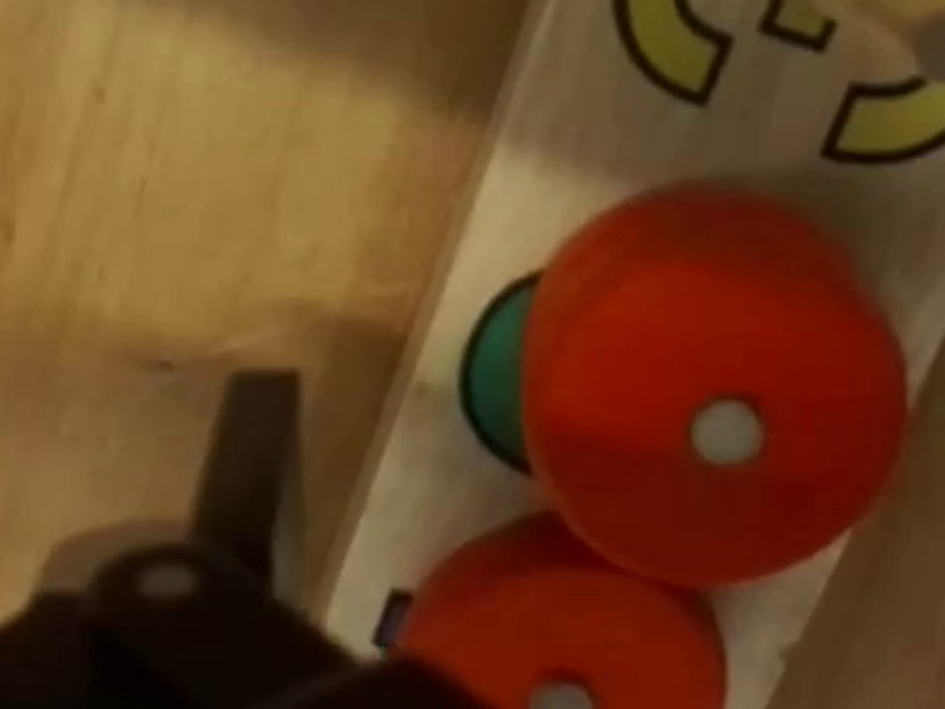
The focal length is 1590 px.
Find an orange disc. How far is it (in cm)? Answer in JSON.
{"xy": [709, 347], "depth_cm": 14.8}
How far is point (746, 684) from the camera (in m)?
0.185
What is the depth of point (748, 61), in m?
0.160
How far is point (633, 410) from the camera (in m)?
0.150
